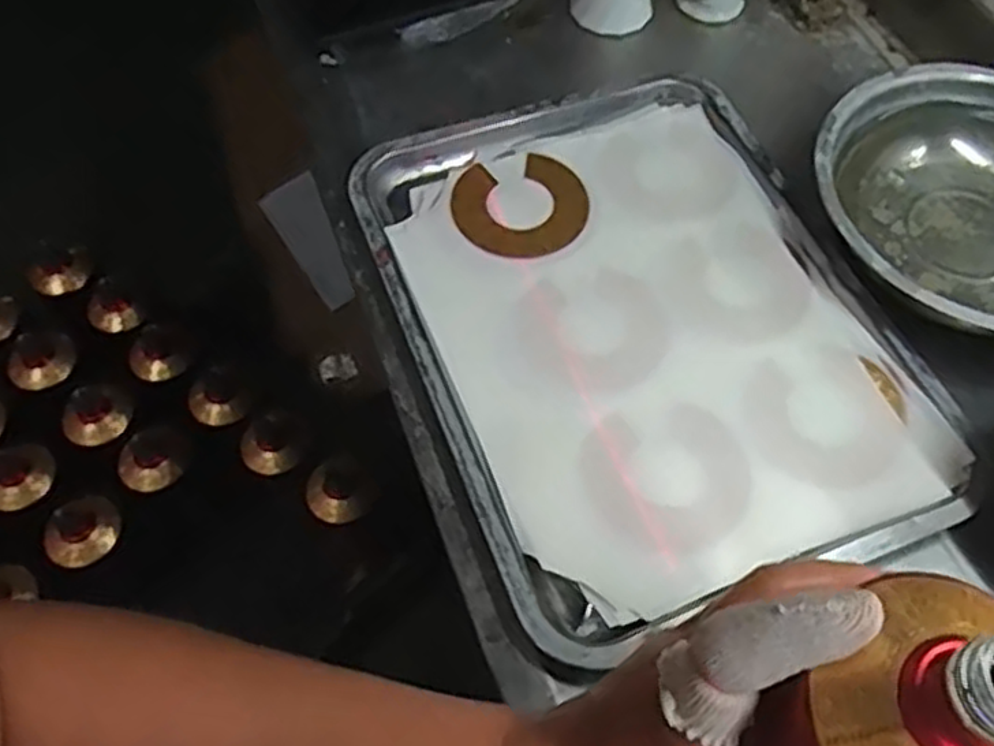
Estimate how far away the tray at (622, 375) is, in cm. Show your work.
Edge pixels: (399, 139), (615, 666)
Physical span ≈ 32.3 cm
Span in the image = √((615 − 399)² + (666 − 139)²) = 570 px
Focal length ≈ 870 px
Distance from the camera = focal length × physical span / span in the image = 870 × 32.3 / 570 = 49.3 cm
